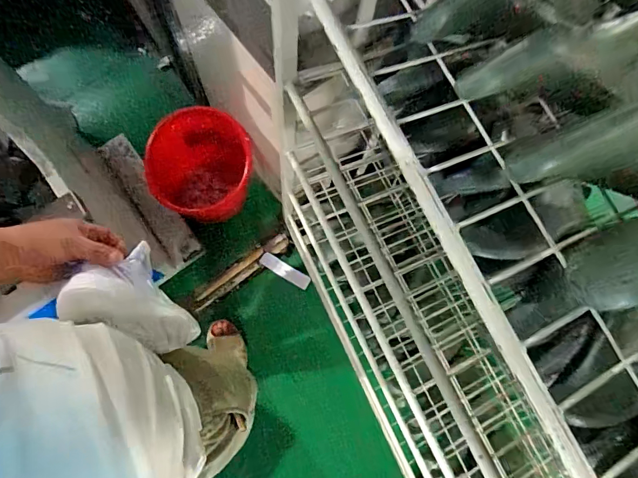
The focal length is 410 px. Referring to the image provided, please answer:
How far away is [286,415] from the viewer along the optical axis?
1.483 metres

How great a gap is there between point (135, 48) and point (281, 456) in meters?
1.578

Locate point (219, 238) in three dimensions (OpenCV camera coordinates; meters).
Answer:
(-0.382, 0.000, 1.527)

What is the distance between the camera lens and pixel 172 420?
46.5 cm

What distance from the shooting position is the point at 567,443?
309mm

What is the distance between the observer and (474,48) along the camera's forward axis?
398 mm

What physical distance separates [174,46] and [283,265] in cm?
90.8

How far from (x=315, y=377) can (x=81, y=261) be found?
44.84 inches

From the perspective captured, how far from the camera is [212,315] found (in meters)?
1.490

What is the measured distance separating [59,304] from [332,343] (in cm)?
113.7

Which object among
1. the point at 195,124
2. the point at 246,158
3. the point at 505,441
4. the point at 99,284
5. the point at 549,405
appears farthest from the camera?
the point at 246,158

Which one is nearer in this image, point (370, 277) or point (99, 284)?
point (99, 284)

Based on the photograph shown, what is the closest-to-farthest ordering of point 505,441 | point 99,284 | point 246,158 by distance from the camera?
point 99,284 → point 505,441 → point 246,158

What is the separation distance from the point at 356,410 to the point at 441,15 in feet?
4.423

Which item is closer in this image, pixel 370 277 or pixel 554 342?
pixel 554 342

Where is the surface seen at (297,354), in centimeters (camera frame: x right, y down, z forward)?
(-8.3, 42.9, 151.1)

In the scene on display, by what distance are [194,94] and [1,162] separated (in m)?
1.061

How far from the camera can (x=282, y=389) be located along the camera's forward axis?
4.929 feet

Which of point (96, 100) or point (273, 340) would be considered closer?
point (273, 340)

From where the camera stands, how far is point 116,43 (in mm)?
1464

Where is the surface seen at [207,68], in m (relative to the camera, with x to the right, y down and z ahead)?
(-0.442, -0.666, 1.569)

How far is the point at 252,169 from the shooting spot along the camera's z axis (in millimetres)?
1498

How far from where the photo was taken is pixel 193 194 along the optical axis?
5.016 feet
